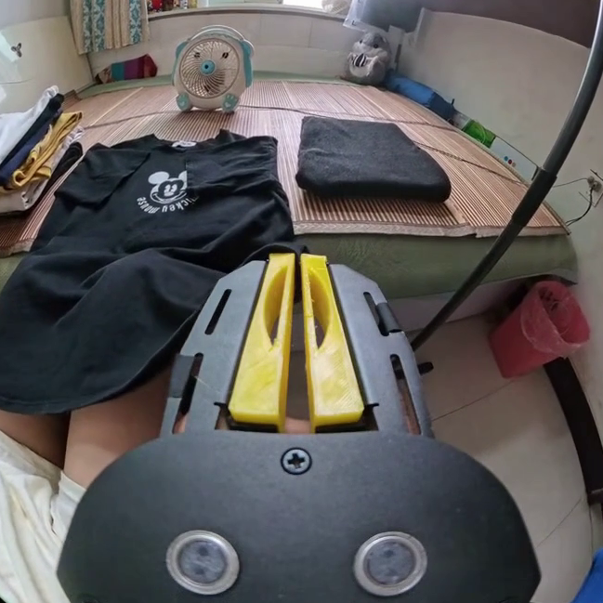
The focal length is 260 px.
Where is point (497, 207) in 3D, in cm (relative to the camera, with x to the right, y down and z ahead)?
(57.3, -25.4, 59.3)

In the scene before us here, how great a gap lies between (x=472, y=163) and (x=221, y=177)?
34.36 inches

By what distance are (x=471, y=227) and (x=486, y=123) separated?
3.692 feet

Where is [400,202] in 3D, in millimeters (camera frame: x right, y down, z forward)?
(229, -223, 540)

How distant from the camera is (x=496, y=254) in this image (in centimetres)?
34.9

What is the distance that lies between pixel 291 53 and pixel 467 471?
2.28 meters

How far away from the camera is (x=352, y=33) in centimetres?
125.9

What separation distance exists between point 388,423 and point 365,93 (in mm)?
1753

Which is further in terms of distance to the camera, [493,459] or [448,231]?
[493,459]

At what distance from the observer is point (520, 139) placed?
844mm

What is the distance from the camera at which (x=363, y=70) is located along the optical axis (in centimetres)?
132.9

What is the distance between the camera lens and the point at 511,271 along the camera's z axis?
59.5 centimetres

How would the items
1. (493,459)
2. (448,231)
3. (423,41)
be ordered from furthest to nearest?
(423,41) > (493,459) > (448,231)

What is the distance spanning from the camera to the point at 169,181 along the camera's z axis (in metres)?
0.53

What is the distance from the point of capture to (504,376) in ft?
3.06

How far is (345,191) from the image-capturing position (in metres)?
0.50

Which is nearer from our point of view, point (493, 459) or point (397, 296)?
point (397, 296)

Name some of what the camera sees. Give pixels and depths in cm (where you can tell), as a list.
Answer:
- bed (415, 249): 49.7 cm
- black short sleeve (137, 258)
